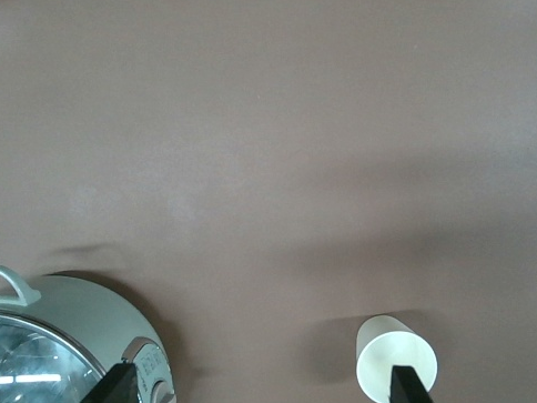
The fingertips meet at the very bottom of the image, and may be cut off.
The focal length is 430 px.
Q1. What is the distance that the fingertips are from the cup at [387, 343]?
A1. Around 10.8in.

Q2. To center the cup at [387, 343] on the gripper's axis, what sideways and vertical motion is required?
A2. 4.1in right, 2.9in down.

